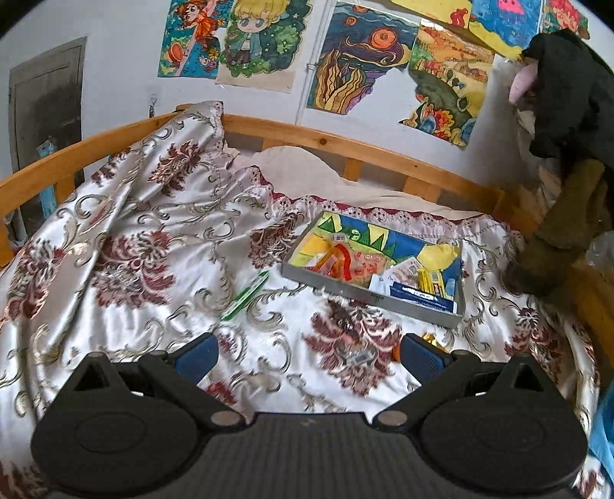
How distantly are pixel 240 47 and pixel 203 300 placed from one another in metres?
0.747

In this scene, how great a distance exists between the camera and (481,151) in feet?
2.371

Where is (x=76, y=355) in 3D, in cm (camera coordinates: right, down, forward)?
(-26.6, 10.0, 23.2)

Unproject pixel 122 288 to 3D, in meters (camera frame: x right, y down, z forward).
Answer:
(-0.261, 0.030, 0.334)

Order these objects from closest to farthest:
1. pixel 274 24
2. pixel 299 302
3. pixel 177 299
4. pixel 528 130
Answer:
pixel 177 299 < pixel 299 302 < pixel 528 130 < pixel 274 24

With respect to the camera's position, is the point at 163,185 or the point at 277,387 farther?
the point at 163,185

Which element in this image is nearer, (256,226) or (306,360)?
(306,360)

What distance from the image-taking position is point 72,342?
23.6 centimetres

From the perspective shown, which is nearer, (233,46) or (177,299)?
(177,299)

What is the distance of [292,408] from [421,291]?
1.004 feet

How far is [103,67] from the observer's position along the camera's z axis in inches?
26.48

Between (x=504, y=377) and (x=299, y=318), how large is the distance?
0.372 metres

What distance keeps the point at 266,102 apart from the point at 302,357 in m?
0.725

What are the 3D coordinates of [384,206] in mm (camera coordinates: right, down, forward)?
(195, -160, 724)

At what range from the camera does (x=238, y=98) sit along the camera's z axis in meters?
0.743

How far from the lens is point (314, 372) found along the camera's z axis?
14.77 inches

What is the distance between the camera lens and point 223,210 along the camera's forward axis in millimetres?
542

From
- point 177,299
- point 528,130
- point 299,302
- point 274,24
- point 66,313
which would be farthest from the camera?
point 274,24

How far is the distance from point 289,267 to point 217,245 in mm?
133

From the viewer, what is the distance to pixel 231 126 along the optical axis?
0.747 metres

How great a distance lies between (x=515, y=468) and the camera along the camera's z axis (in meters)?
0.034

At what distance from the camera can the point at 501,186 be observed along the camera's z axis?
76.4cm

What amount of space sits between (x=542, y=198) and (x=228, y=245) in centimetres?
73.5
